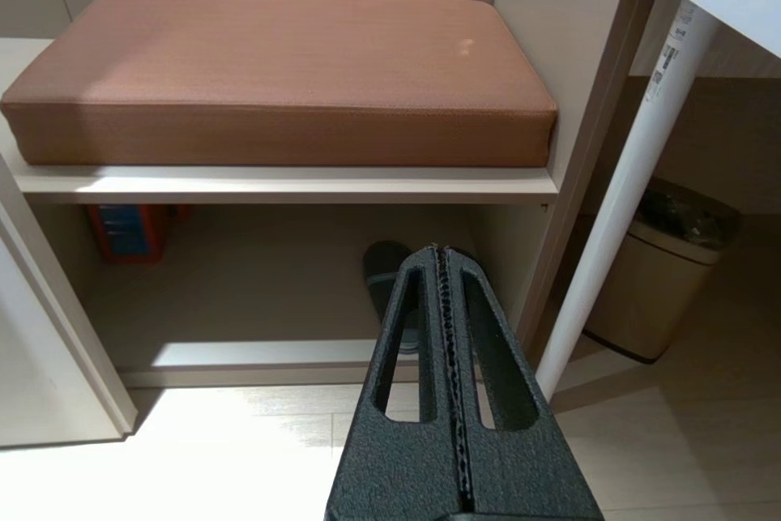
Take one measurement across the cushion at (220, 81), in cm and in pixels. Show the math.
Physical span ≈ 66.7 cm
Edge pixels: (16, 80), (542, 83)
Apparent span = sqrt((542 - 16)^2 + (83 - 80)^2) = 526 px
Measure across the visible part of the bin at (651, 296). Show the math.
Physical span ≈ 32.6 cm
Edge pixels: (625, 355), (699, 194)
Apparent span = sqrt((699 - 625)^2 + (355 - 194)^2) = 177 px
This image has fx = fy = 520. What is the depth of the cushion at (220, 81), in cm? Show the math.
Distance from the camera = focal length * physical span / apparent span = 520 * 66.7 / 526 = 65.9 cm
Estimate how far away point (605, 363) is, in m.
1.01
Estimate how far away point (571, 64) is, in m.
0.63
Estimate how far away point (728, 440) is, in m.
0.91
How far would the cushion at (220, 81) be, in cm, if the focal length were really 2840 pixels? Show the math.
Distance from the camera = focal length * physical span / apparent span = 2840 * 66.7 / 526 = 360.1 cm
